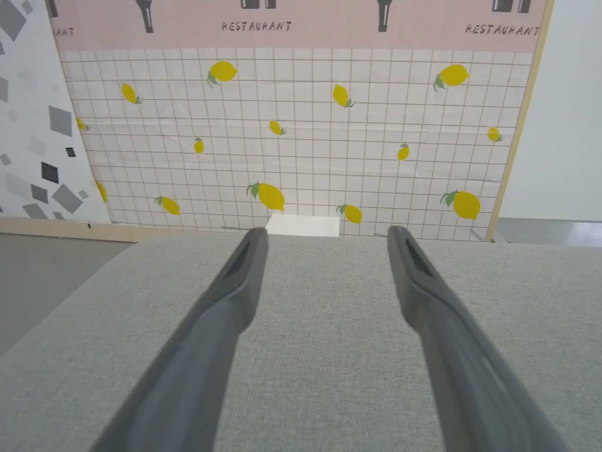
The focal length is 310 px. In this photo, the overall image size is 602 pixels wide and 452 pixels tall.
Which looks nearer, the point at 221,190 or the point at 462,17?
the point at 462,17

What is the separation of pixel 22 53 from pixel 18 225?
2.218 ft

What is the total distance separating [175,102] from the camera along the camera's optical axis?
85.0 centimetres

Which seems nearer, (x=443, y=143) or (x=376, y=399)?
(x=376, y=399)

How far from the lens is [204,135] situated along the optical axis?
888mm

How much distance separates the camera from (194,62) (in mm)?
790

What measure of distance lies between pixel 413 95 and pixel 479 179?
30.7 cm

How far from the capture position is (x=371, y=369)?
0.24 metres

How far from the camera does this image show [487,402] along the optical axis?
5.4cm

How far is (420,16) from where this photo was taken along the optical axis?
2.213 feet

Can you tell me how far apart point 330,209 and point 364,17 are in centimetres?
51.2

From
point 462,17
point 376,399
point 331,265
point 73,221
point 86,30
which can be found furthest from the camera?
point 73,221

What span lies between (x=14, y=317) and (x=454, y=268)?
112.8 centimetres

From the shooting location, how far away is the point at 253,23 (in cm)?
72.8

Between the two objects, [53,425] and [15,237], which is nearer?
[53,425]

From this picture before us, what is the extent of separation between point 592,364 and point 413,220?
28.16 inches

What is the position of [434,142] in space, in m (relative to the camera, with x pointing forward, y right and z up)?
(0.807, 0.366, 0.230)

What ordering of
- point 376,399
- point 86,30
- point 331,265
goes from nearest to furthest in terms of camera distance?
point 376,399, point 331,265, point 86,30

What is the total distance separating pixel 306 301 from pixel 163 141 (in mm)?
801

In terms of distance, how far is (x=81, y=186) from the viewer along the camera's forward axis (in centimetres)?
104.7

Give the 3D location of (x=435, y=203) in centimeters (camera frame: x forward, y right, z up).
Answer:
(89.1, 40.3, 6.8)

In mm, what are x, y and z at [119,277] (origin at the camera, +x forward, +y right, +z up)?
(387, -224, -64)

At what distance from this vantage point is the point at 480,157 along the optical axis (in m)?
0.81
